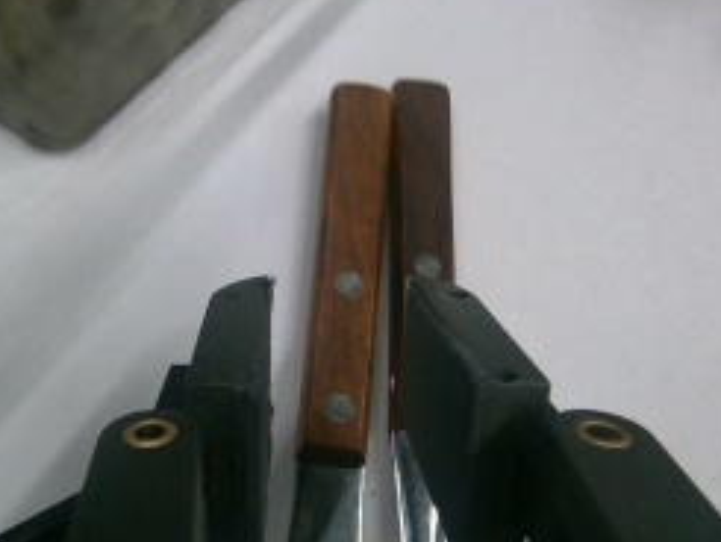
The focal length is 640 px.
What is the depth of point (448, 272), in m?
0.143
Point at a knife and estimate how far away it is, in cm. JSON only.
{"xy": [325, 534], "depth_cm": 11.6}
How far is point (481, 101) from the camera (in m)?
0.186
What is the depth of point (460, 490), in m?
0.075
